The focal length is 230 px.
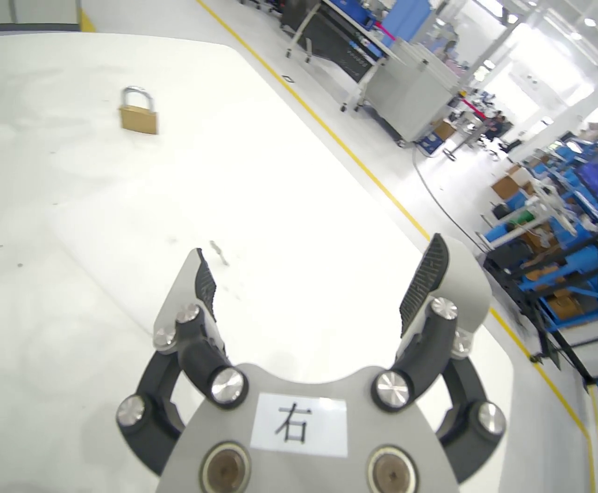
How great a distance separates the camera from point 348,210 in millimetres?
416

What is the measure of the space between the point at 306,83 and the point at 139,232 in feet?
9.199

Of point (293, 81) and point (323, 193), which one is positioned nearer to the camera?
point (323, 193)

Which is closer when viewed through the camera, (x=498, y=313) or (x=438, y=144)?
(x=498, y=313)

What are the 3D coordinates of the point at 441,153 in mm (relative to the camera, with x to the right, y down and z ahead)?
(2173, -1204, 3321)

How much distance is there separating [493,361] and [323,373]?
358 mm

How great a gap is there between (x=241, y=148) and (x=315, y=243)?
20.4 cm

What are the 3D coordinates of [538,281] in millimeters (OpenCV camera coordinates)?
(2051, 413, 1761)

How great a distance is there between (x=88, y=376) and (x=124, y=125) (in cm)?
30.6

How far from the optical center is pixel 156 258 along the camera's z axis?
0.766 ft

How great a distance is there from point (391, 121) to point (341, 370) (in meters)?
3.132

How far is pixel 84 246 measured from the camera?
0.210 metres

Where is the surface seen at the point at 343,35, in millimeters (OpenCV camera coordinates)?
(503, -2189, 2387)

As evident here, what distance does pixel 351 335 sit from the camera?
28.5 cm

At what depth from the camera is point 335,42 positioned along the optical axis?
2.471 metres

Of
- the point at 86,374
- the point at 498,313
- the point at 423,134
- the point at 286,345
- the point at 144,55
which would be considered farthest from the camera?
the point at 423,134

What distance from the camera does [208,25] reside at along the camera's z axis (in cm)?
225.5

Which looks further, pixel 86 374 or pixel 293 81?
pixel 293 81

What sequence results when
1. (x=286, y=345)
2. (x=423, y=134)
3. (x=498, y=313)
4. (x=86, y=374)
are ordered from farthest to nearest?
(x=423, y=134) → (x=498, y=313) → (x=286, y=345) → (x=86, y=374)

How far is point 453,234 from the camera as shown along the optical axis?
7.007 ft

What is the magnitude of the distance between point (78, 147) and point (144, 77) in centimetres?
19.8

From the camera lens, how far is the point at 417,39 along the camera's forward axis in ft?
7.813

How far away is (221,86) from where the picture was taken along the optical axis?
44.8 centimetres
